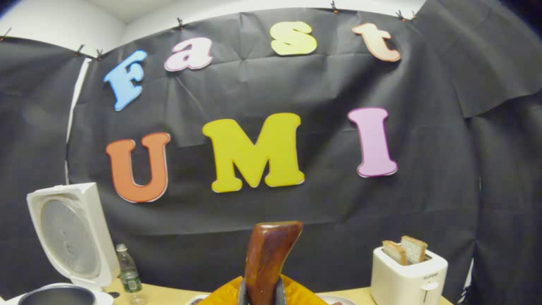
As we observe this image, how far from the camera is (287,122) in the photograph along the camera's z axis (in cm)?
85.0

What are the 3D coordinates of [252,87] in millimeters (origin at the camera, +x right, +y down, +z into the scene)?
(-71, -302, 887)

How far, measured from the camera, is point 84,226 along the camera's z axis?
0.27 m

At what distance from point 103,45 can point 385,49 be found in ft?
5.87

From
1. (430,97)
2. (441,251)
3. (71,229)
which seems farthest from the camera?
(430,97)

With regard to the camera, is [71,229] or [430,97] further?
[430,97]

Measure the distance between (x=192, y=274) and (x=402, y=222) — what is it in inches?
34.06

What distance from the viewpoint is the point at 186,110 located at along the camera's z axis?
2.804ft

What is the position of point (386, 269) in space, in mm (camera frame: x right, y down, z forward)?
(272, 287, 403)

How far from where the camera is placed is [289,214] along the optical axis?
0.79 m

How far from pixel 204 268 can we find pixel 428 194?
95.9 cm

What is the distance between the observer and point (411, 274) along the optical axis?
31.5 cm

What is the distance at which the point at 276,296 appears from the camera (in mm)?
94

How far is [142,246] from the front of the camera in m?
0.71

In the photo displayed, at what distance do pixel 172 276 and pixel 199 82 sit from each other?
2.997ft

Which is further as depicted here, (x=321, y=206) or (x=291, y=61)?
(x=291, y=61)

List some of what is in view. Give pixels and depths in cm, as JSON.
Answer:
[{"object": "white toaster", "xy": [407, 284], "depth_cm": 30.8}, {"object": "small bottle", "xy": [129, 277], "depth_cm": 44.2}, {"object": "brown wooden spoon", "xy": [265, 263], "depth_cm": 10.0}]

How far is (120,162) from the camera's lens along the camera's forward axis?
29.89 inches
